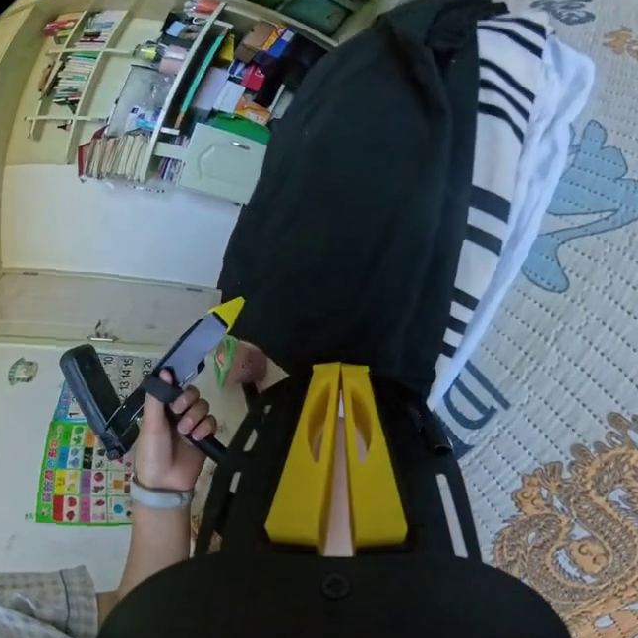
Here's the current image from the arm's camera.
The spot at pixel [559, 466] or the spot at pixel [500, 437], which one's closer? Answer: The spot at pixel [559, 466]
From this vantage point, how far off is the spot at pixel [549, 477]? Answer: 5 inches
Tell me the distance from the camera to the spot at pixel [514, 527]. Answer: 5 inches
how about the spot at pixel [513, 437], is it farther than 3 inches from the camera
True or false? Answer: True
